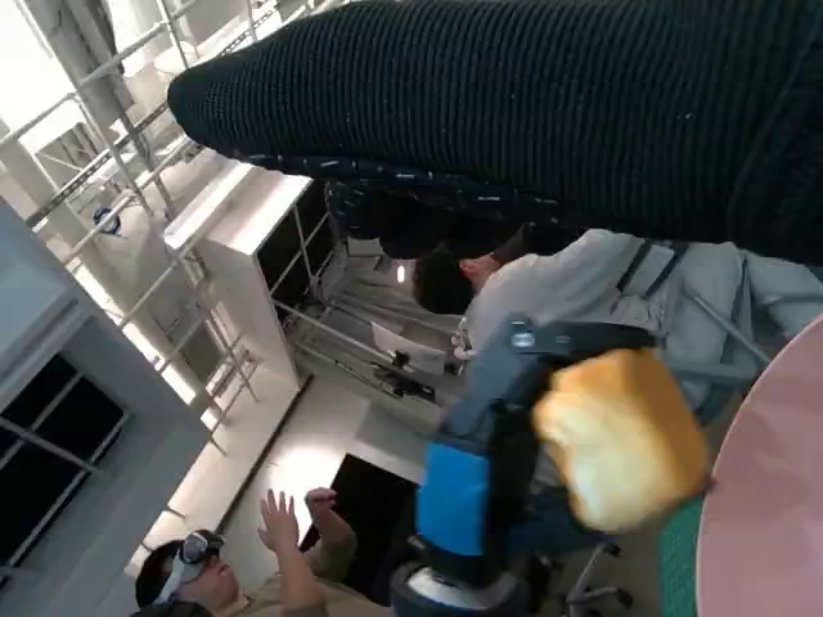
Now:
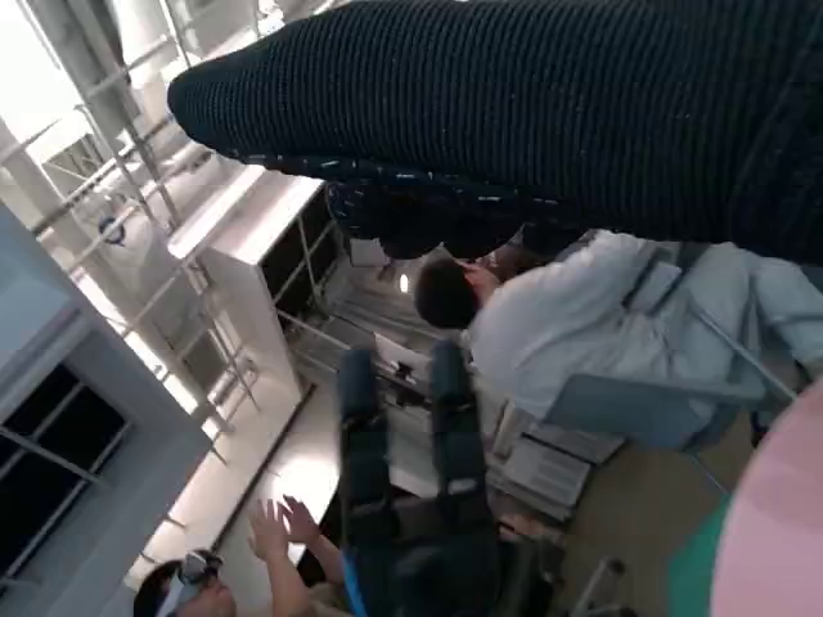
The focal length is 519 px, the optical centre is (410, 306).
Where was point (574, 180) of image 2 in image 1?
on the gripper
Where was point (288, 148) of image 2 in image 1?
on the gripper
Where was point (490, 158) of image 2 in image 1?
on the gripper
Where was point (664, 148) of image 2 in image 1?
on the gripper
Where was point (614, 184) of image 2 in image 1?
on the gripper
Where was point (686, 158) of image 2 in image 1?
on the gripper
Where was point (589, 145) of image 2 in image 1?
on the gripper
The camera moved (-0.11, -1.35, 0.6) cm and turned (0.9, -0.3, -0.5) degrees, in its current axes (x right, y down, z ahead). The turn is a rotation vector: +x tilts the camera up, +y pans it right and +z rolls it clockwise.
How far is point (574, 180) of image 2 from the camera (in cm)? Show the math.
In image 1: it moves with the camera, so can't triangulate
Depth ~ 6.5 cm
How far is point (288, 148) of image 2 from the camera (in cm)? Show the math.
In image 1: it moves with the camera, so can't triangulate
Depth ~ 7.8 cm
